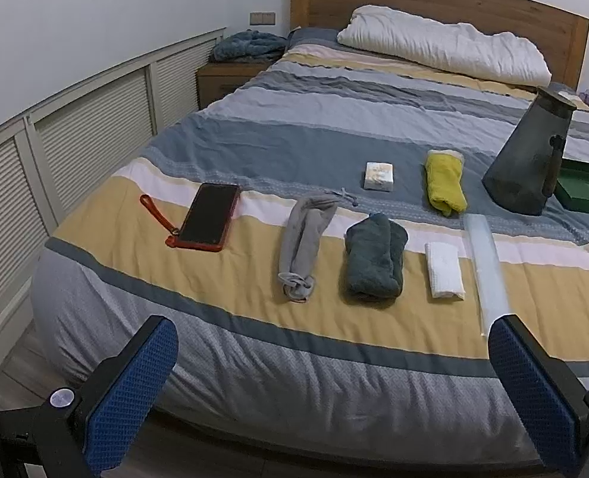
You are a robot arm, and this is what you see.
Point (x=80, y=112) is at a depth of 113 cm.
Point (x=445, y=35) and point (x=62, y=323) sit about 181 cm from each other.
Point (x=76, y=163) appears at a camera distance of 117 cm.
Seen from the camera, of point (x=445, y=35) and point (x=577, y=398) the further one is point (x=445, y=35).
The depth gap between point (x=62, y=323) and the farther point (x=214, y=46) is 157 cm.
